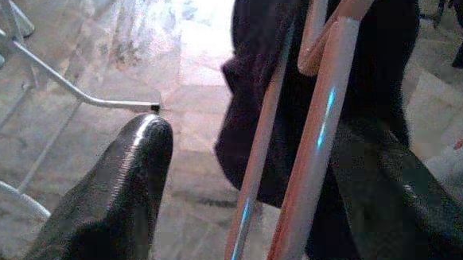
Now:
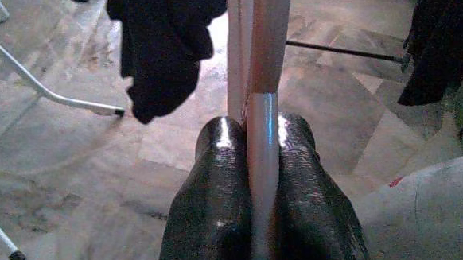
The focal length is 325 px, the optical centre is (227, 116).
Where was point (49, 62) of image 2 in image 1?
[80, 68]
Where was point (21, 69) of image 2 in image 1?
[60, 78]
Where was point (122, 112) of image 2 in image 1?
[158, 107]
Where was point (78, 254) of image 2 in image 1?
hidden
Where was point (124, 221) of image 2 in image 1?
[178, 210]
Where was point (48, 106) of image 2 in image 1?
[87, 110]
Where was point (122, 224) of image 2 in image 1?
[176, 214]
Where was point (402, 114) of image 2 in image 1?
[442, 74]
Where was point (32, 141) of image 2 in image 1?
[78, 146]
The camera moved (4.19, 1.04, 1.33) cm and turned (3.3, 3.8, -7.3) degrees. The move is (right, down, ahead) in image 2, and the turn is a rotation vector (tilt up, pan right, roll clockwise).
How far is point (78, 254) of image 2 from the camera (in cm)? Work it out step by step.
Match in image 1: hidden, so can't triangulate
Estimated depth ≈ 79.9 cm
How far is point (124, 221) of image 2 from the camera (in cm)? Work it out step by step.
Match in image 1: (178, 210)
Lens distortion: small
With the camera's turn undone = (178, 210) rotated by (-3.3, -3.8, 7.3) degrees = (141, 223)
Parallax in x = 141 - 124 = 17 px
Pixels from centre = 141 - 227 = -86 px
Depth = (focal length · move right - pixels from centre · move ahead) / parallax = (325 · 4.19 - (-86) · 1.33) / 17 = (1361.75 - (-114.38)) / 17 = 1476.13 / 17 = 86.8 cm
